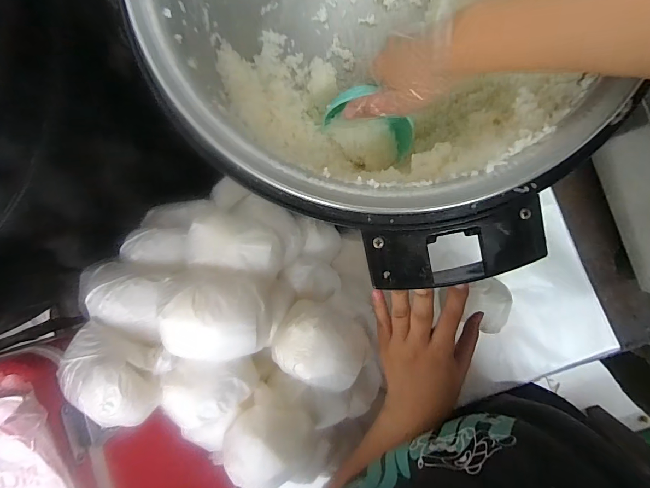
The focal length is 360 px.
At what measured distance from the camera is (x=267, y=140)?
1.242ft

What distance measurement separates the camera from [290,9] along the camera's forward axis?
0.457m

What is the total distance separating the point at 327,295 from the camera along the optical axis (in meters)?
0.393

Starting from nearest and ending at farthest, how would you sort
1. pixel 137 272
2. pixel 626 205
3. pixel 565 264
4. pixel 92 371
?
pixel 92 371 → pixel 137 272 → pixel 626 205 → pixel 565 264

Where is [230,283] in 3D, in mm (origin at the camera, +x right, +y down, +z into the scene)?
(-75, 32, 295)

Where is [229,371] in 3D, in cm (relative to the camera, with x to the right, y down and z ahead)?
(-8.2, 11.0, 31.6)

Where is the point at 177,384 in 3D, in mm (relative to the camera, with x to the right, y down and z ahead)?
(-124, 119, 311)

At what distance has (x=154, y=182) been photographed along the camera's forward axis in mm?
443

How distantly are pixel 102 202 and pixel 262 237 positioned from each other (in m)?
0.200

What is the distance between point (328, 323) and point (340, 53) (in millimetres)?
339

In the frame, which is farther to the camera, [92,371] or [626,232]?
[626,232]

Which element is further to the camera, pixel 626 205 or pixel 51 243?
pixel 626 205

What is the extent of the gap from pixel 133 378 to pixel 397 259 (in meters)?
0.223

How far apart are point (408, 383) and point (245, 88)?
1.088 ft

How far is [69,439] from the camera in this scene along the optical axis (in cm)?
30.7

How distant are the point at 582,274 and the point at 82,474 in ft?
2.048

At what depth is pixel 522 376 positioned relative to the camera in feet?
1.718

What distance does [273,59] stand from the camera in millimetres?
455

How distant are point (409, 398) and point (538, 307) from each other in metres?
0.312

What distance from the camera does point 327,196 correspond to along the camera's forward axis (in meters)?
0.239

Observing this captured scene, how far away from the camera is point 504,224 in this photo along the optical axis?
24.3 centimetres

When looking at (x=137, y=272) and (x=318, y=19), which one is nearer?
(x=137, y=272)

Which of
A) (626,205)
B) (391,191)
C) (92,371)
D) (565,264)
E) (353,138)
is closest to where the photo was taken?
(391,191)
